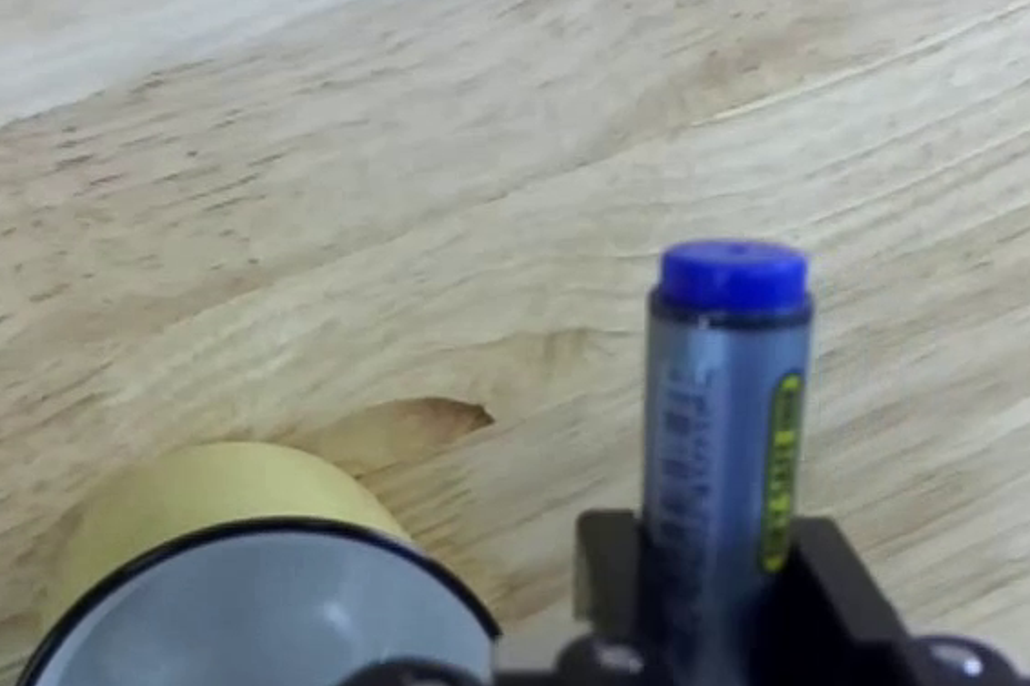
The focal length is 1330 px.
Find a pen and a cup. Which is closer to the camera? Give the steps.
Pen: at (719, 408), depth ≈ 15.0 cm
Cup: at (250, 610), depth ≈ 31.4 cm
Comparison: 15.0 < 31.4
Answer: pen
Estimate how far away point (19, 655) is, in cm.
31.2
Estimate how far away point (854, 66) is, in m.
0.329
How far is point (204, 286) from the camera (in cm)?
30.2
